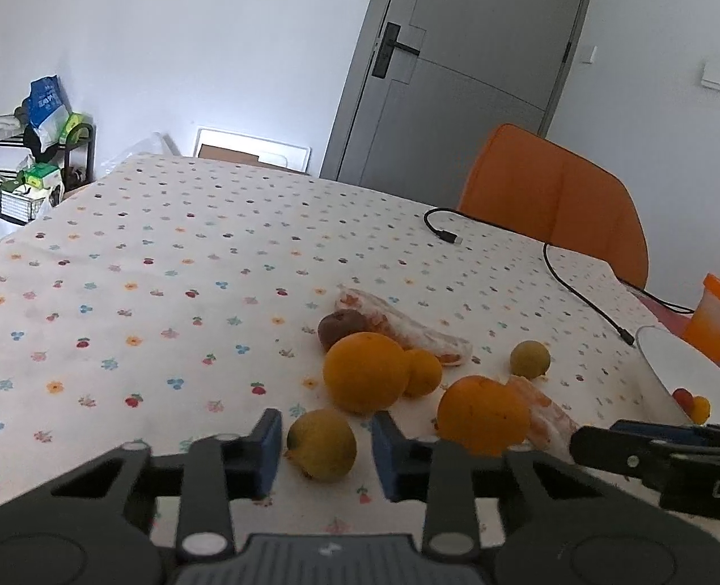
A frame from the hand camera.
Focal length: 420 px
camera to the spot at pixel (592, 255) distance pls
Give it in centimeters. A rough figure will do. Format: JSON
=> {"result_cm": 79}
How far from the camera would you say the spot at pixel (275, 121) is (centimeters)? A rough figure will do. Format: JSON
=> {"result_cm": 156}
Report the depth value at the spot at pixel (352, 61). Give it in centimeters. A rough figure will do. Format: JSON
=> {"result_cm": 145}
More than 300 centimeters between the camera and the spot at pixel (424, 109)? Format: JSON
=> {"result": false}
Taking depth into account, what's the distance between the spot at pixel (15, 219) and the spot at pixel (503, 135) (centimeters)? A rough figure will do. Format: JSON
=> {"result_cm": 157}
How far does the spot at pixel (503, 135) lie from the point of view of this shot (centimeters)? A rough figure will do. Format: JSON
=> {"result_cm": 71}
